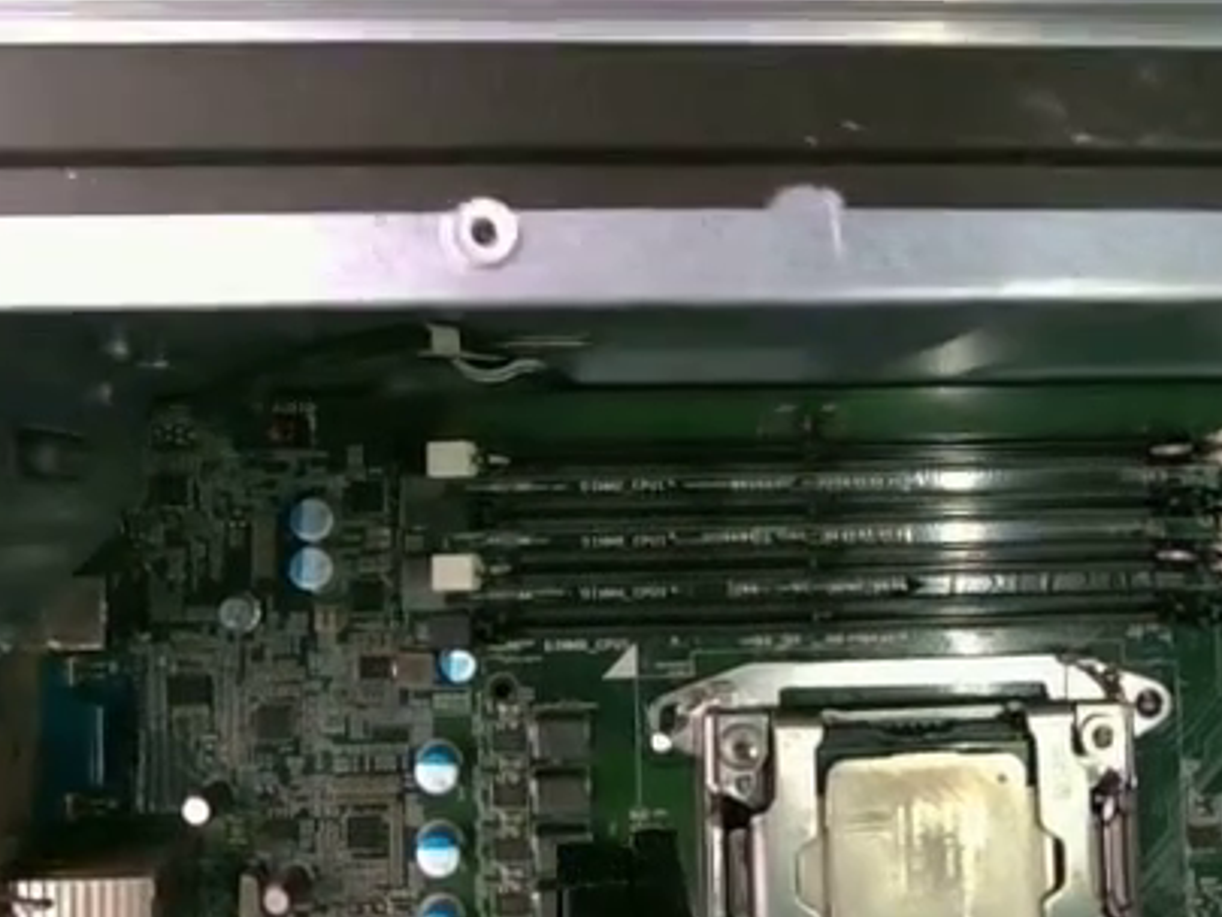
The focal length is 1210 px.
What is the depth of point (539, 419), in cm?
23.1
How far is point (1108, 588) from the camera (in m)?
0.233
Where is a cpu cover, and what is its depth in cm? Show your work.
Pixel: (760, 848)
Edges: (700, 852), (1135, 842)
Size in the image = √((1135 − 700)² + (852 − 842)²) = 435 px
Real size ≈ 8.3 cm
Depth = focal length × real size / size in the image = 1210 × 8.3 / 435 = 23.1 cm
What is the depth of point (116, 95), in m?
0.082
